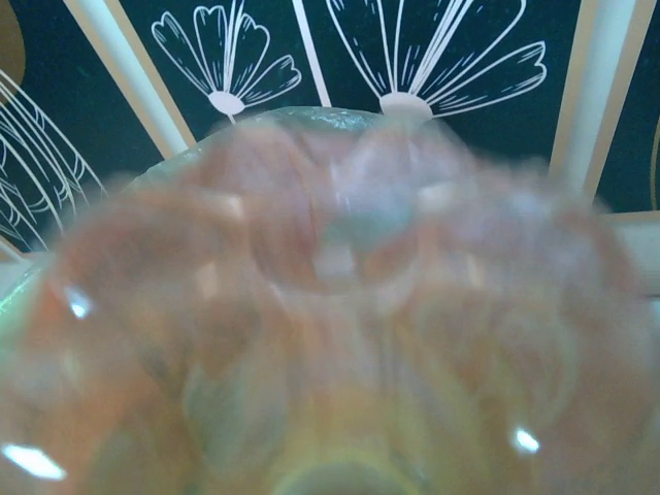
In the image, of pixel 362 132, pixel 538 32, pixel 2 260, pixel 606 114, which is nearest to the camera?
pixel 362 132

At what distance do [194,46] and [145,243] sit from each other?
0.172 metres

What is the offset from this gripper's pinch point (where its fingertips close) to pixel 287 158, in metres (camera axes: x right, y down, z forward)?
(-0.026, -0.088, 0.139)

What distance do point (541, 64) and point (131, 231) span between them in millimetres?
294

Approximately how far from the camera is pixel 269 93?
331 millimetres

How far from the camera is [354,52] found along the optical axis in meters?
0.297

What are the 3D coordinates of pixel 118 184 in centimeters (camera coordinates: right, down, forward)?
(-22.7, -7.3, 43.4)

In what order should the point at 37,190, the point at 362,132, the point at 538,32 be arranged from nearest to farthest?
1. the point at 362,132
2. the point at 538,32
3. the point at 37,190

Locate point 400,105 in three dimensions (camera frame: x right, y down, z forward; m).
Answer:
(0.056, -0.116, 0.323)

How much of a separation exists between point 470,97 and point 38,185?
460 mm

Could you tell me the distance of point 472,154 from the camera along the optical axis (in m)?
0.348

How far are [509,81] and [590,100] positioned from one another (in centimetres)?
6.2

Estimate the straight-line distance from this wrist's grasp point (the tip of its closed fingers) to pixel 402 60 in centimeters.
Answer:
27.3

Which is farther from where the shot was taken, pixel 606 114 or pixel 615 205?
pixel 615 205

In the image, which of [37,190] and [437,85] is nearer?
[437,85]

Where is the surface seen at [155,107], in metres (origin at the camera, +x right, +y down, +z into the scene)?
(-0.154, -0.127, 0.356)

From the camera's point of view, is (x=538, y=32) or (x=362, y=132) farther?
(x=538, y=32)

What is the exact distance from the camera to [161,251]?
0.230 m

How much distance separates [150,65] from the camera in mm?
326

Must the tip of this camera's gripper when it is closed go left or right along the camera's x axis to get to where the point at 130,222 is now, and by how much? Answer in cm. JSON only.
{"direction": "left", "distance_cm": 11.6}

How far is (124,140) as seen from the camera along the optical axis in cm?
38.8

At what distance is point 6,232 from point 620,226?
2.352 feet

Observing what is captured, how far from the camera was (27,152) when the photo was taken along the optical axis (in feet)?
1.367

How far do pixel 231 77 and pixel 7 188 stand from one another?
32.9cm

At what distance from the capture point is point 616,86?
28.9cm

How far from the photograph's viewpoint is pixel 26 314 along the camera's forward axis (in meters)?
0.206
